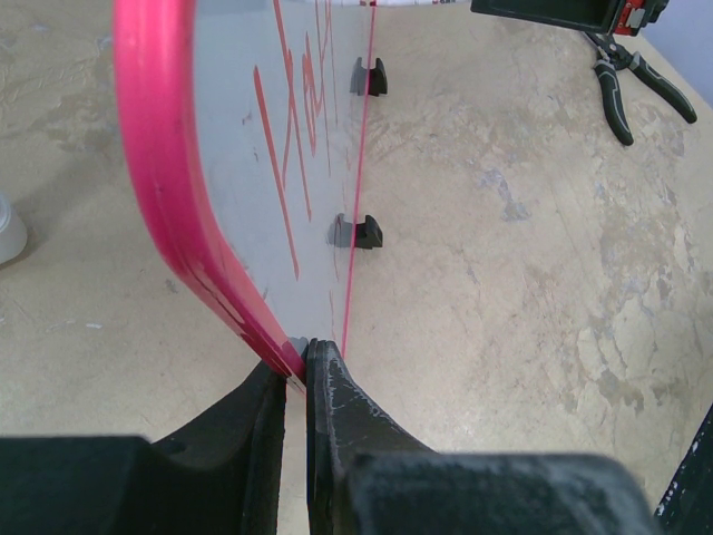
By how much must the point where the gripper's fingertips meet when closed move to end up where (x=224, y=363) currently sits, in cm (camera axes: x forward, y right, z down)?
(16.5, -7.2, 3.8)

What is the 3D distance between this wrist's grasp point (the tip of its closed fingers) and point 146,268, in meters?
0.212

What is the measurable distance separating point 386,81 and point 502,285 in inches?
8.02

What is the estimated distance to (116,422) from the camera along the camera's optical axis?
28.0 centimetres

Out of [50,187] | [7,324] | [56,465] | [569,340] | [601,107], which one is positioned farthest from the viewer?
[601,107]

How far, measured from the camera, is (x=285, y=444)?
9.6 centimetres

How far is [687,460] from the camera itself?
408mm

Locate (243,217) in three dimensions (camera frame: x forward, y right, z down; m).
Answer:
(0.072, -0.017, -0.008)

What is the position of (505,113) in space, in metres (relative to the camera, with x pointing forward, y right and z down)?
(0.478, 0.145, -0.151)

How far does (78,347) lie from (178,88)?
29.2 centimetres

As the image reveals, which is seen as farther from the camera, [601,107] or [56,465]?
[601,107]

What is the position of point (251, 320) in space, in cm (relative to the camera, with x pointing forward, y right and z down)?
(7.9, -1.8, 0.9)

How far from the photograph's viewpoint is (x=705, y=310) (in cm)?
47.7

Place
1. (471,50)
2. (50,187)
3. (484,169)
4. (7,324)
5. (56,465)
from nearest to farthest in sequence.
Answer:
(56,465) → (7,324) → (50,187) → (484,169) → (471,50)

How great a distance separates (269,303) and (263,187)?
22 mm

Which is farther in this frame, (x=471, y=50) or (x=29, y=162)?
(x=471, y=50)

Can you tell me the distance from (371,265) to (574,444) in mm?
211

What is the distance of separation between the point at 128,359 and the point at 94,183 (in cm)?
12.6

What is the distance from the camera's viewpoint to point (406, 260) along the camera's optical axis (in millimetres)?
385

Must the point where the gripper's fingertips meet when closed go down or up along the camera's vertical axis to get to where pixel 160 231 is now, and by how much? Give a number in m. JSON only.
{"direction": "up", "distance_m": 0.030}

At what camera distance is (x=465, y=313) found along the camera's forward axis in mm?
386

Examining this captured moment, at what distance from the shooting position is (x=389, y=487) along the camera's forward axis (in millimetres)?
31

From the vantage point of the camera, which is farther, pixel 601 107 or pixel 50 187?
pixel 601 107

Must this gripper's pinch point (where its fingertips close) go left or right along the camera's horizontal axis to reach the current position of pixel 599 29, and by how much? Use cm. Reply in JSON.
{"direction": "right", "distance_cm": 15.4}

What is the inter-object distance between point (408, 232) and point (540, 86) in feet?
0.809

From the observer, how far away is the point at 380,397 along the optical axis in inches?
13.40

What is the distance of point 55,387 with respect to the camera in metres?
0.275
